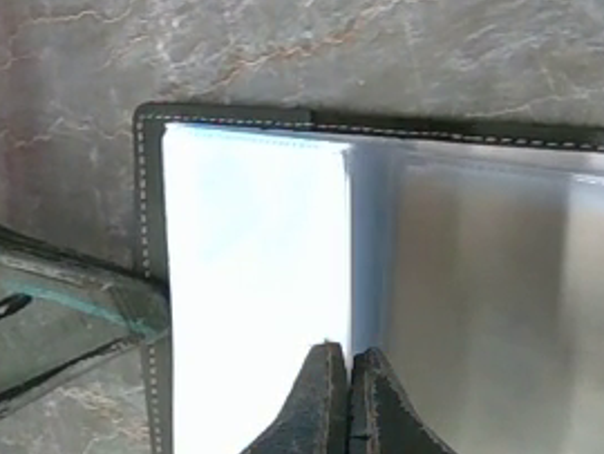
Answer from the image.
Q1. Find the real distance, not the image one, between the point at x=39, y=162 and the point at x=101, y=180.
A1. 3.5 cm

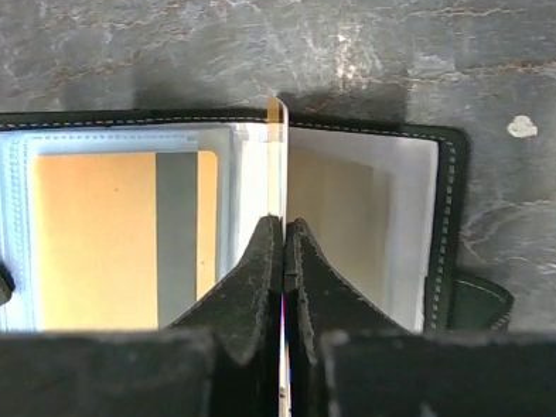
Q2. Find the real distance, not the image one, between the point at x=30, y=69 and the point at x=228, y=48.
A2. 9.0 cm

